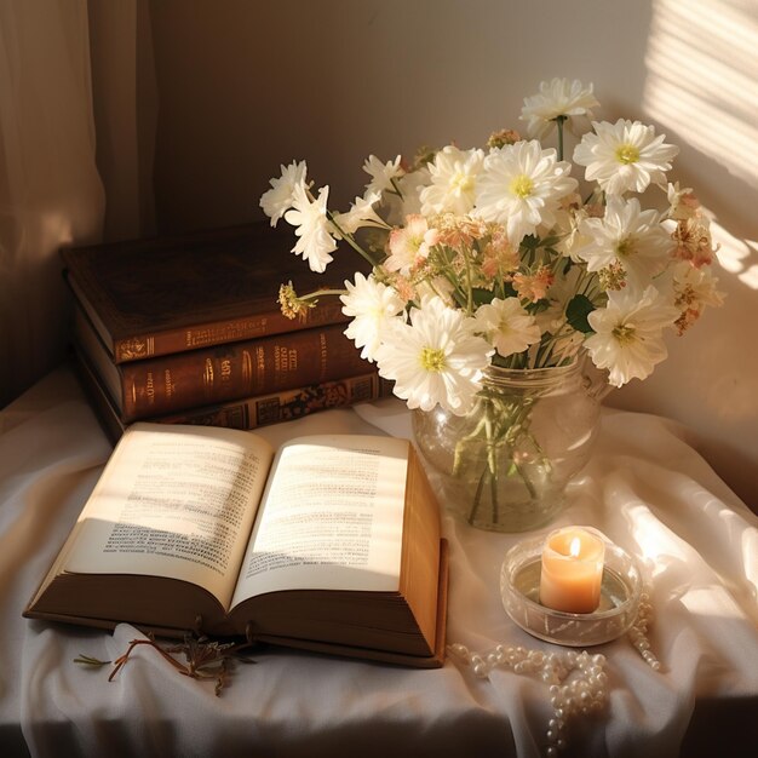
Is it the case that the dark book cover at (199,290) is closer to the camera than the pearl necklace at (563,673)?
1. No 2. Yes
1

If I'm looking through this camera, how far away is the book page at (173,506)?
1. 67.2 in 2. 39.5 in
2

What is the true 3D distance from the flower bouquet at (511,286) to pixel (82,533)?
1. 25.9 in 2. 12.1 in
2

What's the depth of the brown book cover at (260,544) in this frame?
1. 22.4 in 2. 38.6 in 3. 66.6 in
2

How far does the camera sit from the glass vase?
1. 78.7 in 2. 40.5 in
2

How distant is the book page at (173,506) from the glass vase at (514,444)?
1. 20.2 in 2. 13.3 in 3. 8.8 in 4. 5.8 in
3

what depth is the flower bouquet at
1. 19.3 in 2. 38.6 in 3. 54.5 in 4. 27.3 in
2

